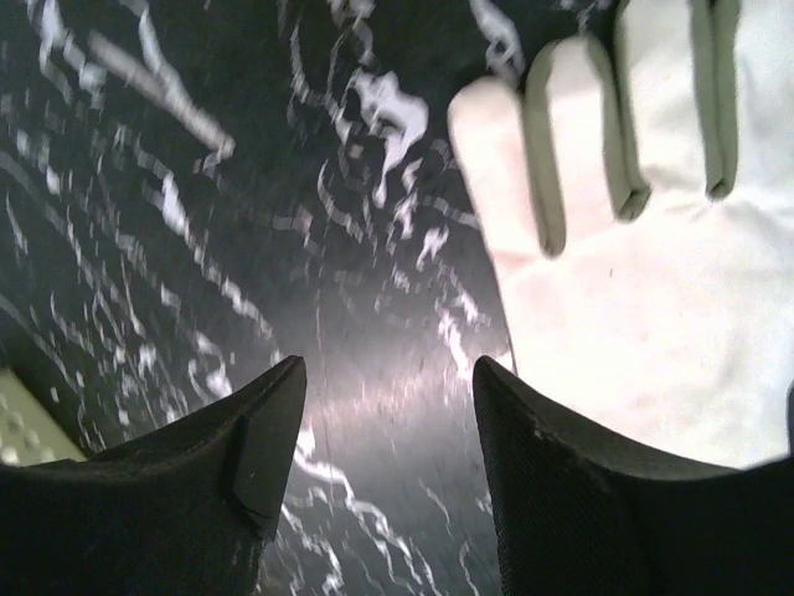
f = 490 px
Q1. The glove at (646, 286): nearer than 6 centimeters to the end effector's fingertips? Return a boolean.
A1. false

